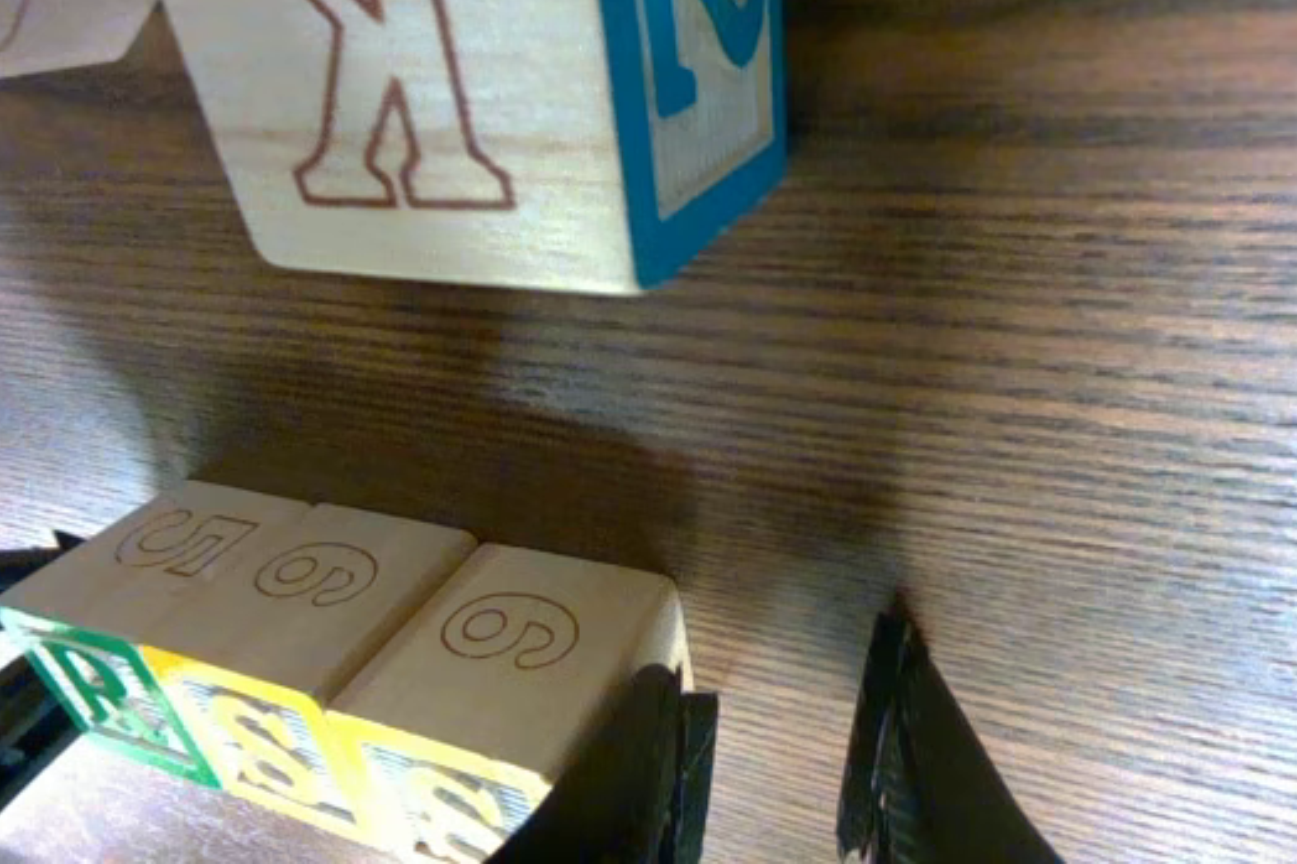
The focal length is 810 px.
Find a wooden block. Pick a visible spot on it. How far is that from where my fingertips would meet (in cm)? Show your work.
Where the fingertips would meet: pixel (729, 711), depth: about 9.5 cm
Wooden block: pixel (256, 652), depth: about 9.7 cm
Forward = object depth - fingertip depth = 9.7 - 9.5 = 0.2 cm
Right of the fingertips: about -5.8 cm
Down from the fingertips: about -0.6 cm
Distance = sqrt(forward^2 + right^2 + down^2) = sqrt(0.2^2 + (-5.8)^2 + (-0.6)^2) = 5.8 cm
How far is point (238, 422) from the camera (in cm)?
12.3
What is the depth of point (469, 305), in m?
0.09
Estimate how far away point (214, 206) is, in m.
0.10
